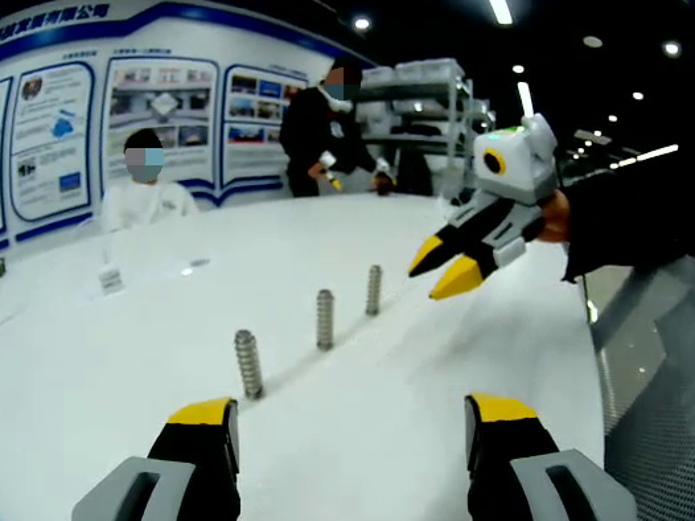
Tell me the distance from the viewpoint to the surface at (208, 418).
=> Close to 8.2 cm.
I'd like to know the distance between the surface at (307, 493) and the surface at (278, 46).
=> Best guess: 298.9 cm.
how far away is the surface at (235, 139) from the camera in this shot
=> I'd estimate 209.5 cm.
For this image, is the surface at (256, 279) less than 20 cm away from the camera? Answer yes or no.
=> No.
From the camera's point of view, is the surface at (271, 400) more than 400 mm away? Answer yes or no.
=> No.
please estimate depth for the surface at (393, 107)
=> Somewhere near 337.5 cm.
